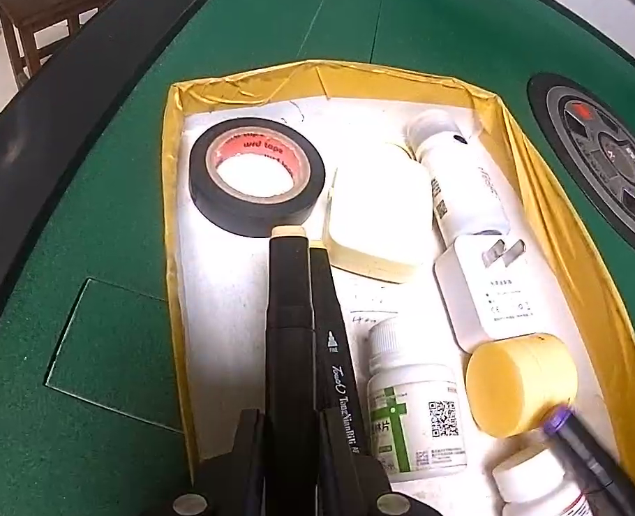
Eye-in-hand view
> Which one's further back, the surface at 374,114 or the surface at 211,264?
The surface at 374,114
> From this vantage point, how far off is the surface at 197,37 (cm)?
Approx. 24.5 centimetres
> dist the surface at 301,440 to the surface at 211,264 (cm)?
Approx. 8.3 centimetres
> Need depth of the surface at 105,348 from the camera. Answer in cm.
Approx. 14.2 centimetres
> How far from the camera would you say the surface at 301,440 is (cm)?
Approx. 10.3 centimetres
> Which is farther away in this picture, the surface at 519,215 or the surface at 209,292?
The surface at 519,215
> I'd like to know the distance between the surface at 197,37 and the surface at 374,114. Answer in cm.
Approx. 13.1 centimetres
